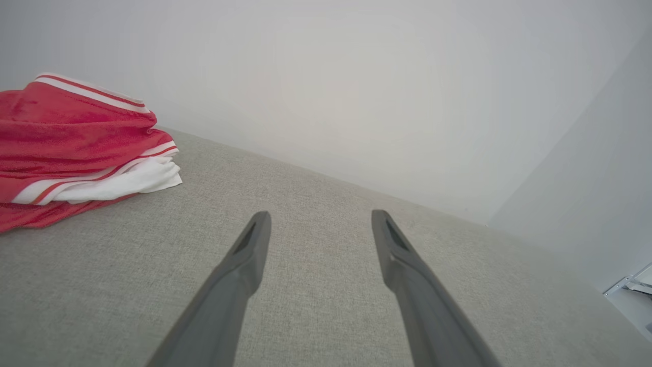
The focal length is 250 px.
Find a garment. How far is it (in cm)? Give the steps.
Location: (84, 152)
Edges: (75, 80), (91, 208)
Size in pixels = sqrt((91 - 75)^2 + (208 - 80)^2) = 129 px
Actual size: about 12.0 cm
Depth = focal length * actual size / size in pixels = 250 * 12.0 / 129 = 23.3 cm
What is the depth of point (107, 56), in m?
0.486
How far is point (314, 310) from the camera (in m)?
0.218
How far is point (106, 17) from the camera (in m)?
0.451
